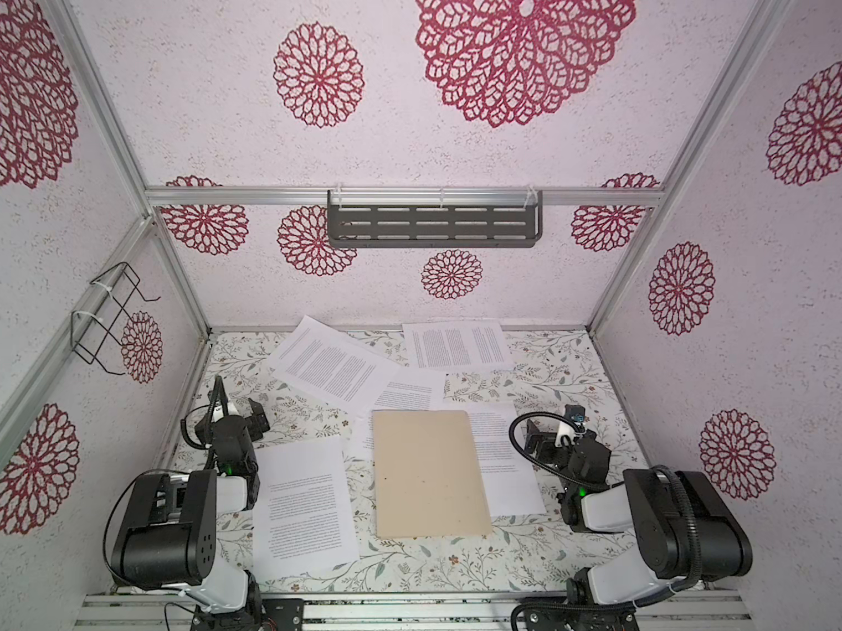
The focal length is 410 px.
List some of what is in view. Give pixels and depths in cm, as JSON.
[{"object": "white printed sheet", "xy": [471, 347], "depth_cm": 119.4}]
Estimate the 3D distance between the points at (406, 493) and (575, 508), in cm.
33.4
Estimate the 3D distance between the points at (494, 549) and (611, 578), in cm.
26.1
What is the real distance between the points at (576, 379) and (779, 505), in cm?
48.5
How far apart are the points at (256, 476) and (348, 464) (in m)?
0.27
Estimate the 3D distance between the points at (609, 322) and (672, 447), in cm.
41.3
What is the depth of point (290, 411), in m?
1.05
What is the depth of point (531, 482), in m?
0.92
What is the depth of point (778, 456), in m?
0.71
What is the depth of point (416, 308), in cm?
123.7
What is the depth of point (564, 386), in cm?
111.3
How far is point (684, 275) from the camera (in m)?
0.92
